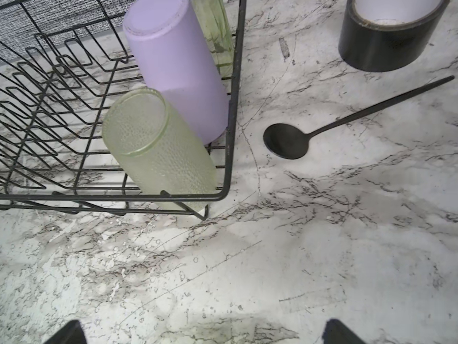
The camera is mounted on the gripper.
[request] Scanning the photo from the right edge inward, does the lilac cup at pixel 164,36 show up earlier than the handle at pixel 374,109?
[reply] No.
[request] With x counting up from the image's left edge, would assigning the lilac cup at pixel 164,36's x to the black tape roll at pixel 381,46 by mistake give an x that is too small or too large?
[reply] Too small.
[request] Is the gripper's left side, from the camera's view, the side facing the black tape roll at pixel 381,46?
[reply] No.
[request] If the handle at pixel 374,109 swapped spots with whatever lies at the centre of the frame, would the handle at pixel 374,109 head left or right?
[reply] Left.
